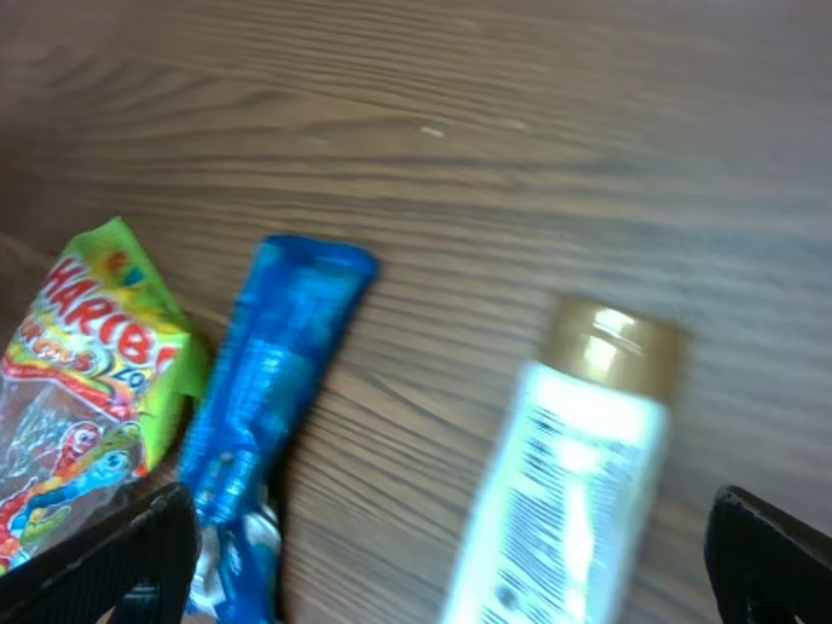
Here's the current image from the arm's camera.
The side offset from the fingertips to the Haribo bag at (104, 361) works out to 16.5 cm to the left.
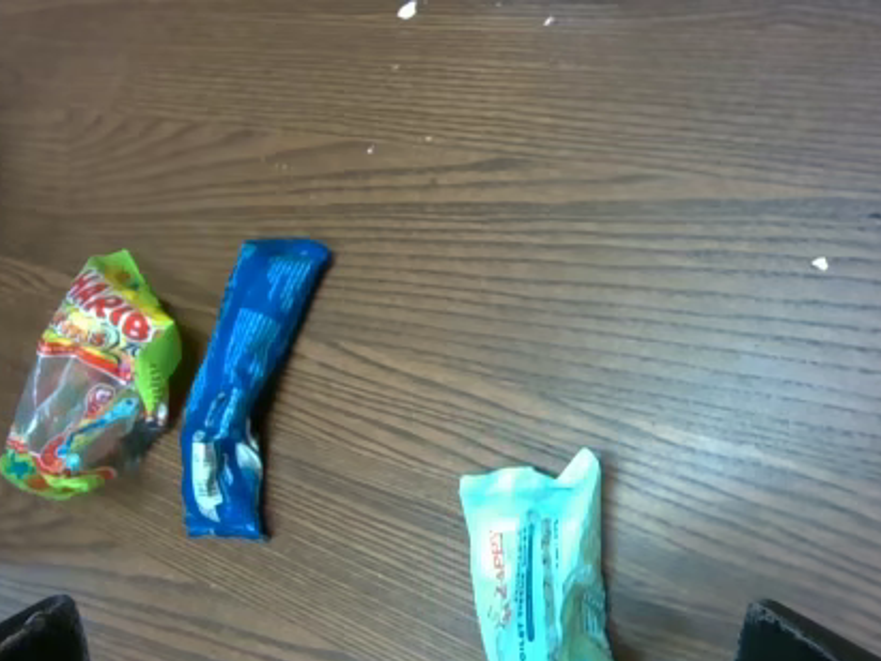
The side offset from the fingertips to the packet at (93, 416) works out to 19.6 cm to the left.
